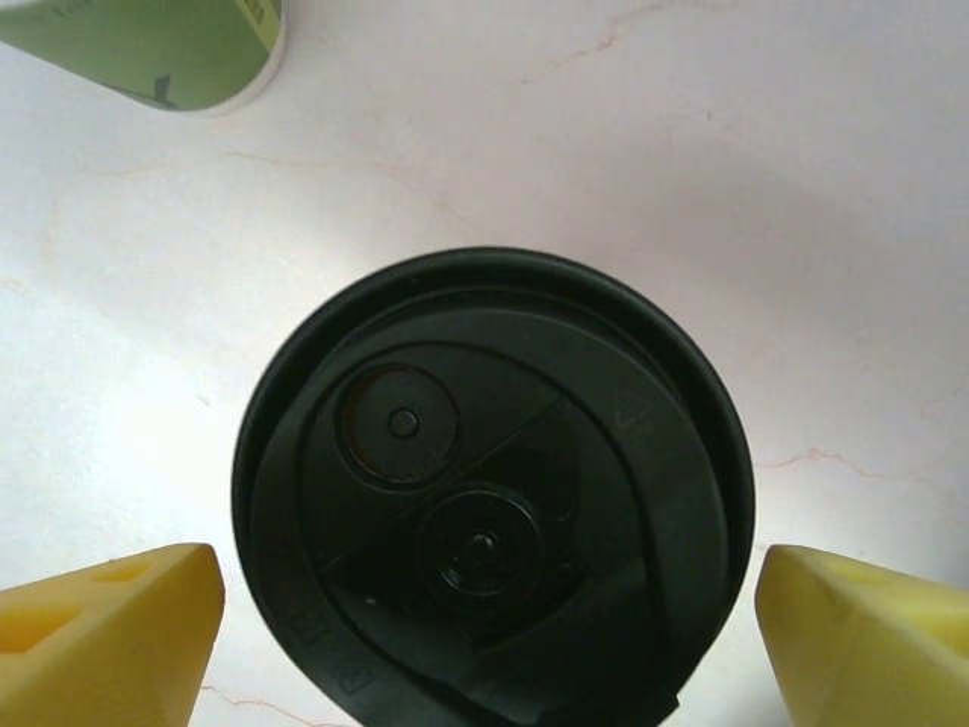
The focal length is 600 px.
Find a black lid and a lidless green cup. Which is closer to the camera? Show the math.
Black lid: pixel (492, 477), depth ≈ 8.9 cm
Lidless green cup: pixel (170, 53), depth ≈ 15.1 cm
Compare the depths: 8.9 < 15.1
Closer to the camera: black lid
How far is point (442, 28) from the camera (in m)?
0.20
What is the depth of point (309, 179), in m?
0.21
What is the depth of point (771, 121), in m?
0.21
